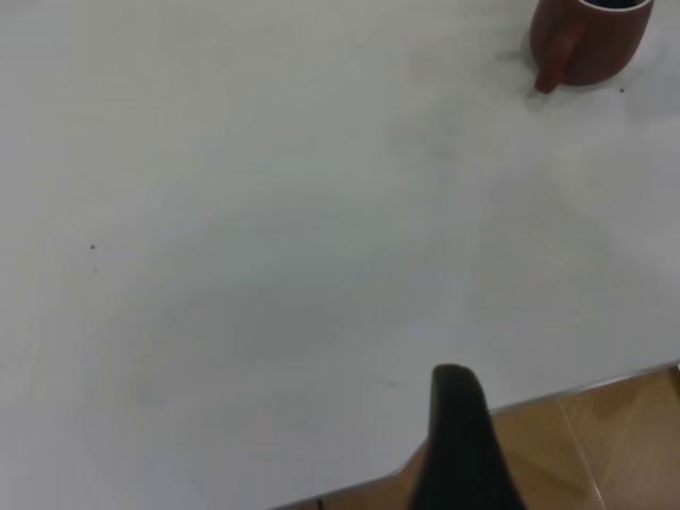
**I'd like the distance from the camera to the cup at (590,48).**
54.3 cm

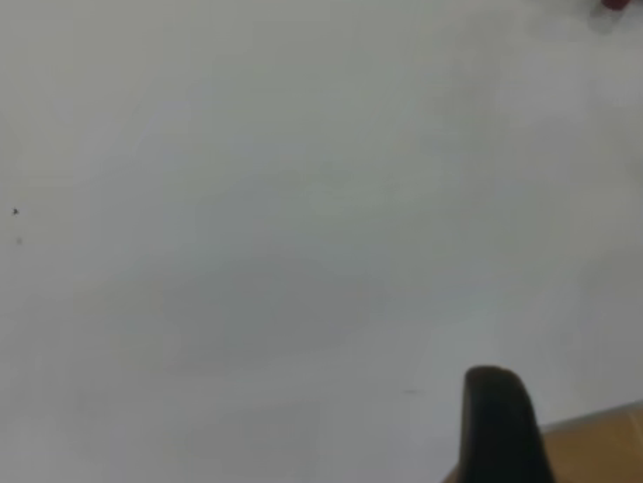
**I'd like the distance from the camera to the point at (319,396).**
48.5 cm

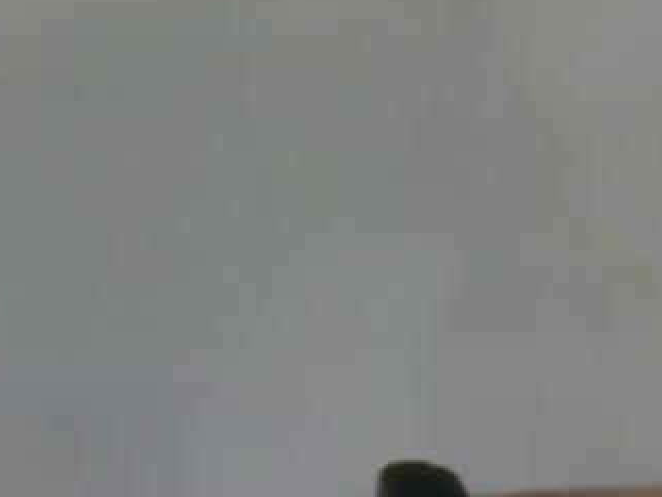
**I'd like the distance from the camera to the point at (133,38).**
51.8 cm

